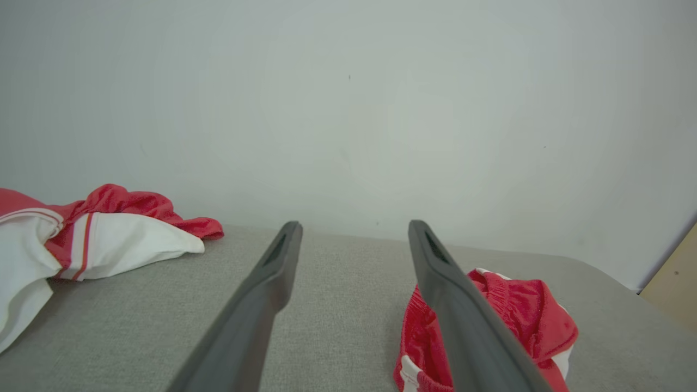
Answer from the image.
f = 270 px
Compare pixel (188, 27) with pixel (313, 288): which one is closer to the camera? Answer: pixel (313, 288)
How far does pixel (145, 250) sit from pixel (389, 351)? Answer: 25.5 cm
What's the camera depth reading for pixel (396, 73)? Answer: 57.4 cm
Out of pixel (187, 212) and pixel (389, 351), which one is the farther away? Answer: pixel (187, 212)
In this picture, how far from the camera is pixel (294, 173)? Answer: 61.7 cm
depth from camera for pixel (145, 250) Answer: 26.8 cm
